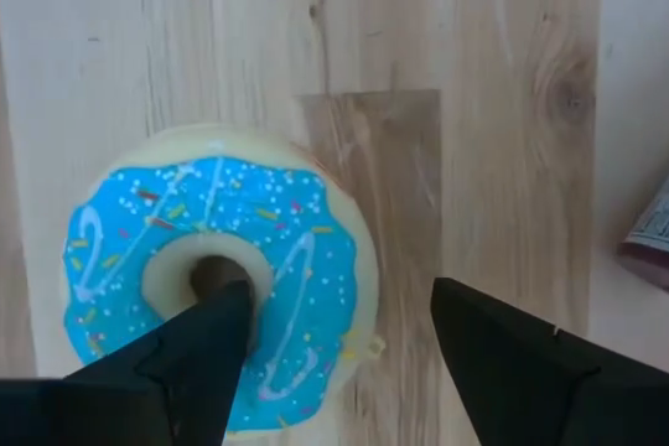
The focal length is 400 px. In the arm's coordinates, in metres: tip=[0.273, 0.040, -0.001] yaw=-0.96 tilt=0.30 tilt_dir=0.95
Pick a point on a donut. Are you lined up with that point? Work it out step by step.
Donut: pixel (219, 192)
Spot straight below the gripper: (345, 297)
Error right in the image ≈ -0.028 m
Error up in the image ≈ 0.028 m
Image right, in the arm's axes = (cos(yaw), sin(yaw)) = (cos(-0.96), sin(-0.96)) = (0.574, -0.819)
Image up, in the arm's axes = (-sin(yaw), cos(yaw)) = (0.819, 0.574)
Move = error right * image right + error up * image up = -0.028 * (0.574, -0.819) + 0.028 * (0.819, 0.574) = (0.007, 0.039) m
Target = tip + move = (0.273, 0.040) + (0.007, 0.039) = (0.280, 0.079) m
Length of the move = sqrt(0.007^2 + 0.039^2) = 0.040 m
Lined up (within 0.02 m)? 0.040 >= 0.02, so no
